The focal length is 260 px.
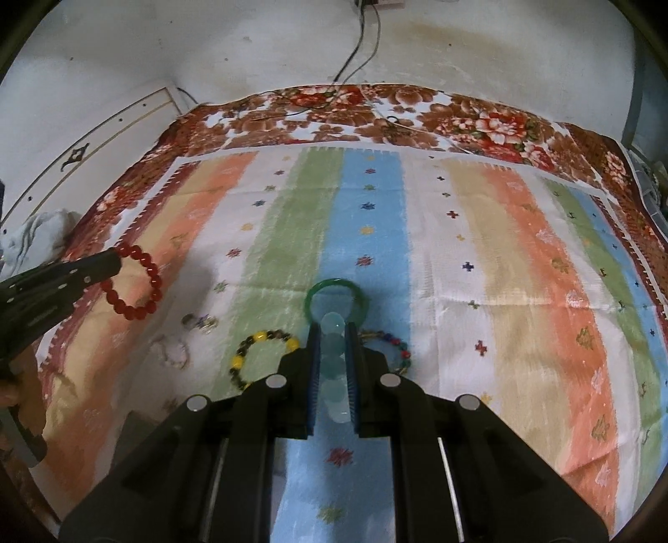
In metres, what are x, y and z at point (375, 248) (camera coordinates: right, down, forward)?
(0.057, -0.030, 0.350)

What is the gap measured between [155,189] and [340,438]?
716mm

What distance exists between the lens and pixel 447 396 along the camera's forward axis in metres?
0.215

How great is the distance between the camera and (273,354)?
0.861 feet

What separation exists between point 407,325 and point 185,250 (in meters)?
0.363

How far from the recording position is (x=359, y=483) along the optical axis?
0.550 ft

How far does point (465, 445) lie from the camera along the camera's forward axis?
50mm

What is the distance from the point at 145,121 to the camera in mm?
735

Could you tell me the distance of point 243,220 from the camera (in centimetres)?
41.3

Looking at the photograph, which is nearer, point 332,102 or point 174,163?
point 174,163

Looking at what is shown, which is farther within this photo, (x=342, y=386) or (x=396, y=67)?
(x=396, y=67)

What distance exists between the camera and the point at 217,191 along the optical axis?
48.8 centimetres

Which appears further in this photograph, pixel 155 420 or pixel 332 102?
pixel 332 102

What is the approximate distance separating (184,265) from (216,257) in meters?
0.059

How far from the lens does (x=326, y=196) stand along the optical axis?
43.7 cm

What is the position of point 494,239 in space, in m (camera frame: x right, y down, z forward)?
(0.253, -0.048, 0.345)

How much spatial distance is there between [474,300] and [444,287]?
44 millimetres
